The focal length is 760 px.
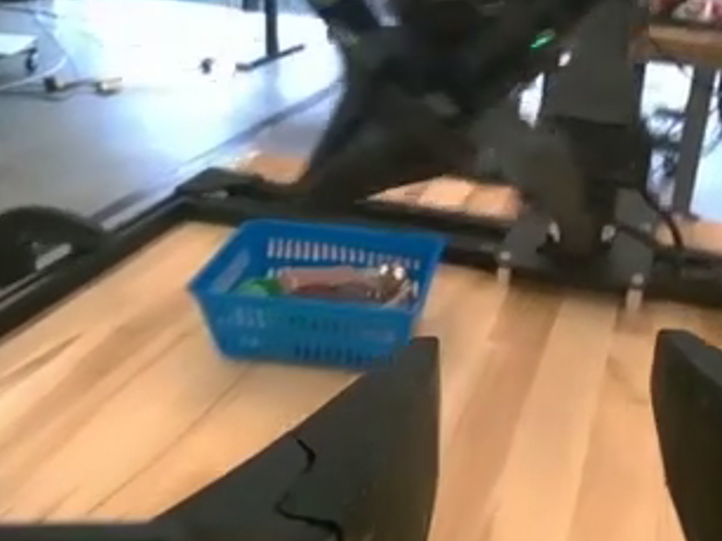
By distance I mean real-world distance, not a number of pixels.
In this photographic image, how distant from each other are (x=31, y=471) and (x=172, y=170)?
2820mm

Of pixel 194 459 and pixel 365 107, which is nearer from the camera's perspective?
pixel 365 107

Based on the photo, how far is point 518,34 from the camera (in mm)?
326

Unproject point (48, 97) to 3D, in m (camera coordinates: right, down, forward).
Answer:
(-1.532, -0.867, 4.029)

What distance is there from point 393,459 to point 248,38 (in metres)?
5.13

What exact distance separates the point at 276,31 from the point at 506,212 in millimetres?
4410

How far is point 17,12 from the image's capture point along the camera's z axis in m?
5.06

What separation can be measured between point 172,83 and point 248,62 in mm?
579

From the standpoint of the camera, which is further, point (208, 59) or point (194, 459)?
point (208, 59)

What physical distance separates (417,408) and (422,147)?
0.27 meters

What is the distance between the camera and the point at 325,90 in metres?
4.27

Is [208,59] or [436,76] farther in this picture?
[208,59]

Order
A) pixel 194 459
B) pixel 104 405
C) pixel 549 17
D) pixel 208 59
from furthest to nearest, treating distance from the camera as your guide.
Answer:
pixel 208 59 → pixel 104 405 → pixel 194 459 → pixel 549 17

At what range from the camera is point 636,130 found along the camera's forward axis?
21.28 inches

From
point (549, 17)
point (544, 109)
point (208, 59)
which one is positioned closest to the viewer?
point (549, 17)

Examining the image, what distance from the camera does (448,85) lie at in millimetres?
333

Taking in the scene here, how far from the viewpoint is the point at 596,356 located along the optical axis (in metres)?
0.53

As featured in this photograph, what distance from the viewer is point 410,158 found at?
13.79 inches

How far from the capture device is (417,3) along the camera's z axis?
1.036ft

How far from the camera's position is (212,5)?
502.7 centimetres

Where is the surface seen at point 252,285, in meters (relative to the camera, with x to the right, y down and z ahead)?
(-0.078, 0.011, 0.595)

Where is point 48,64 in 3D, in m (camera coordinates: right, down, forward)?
(-1.656, -1.114, 4.342)

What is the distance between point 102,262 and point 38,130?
323.3 centimetres
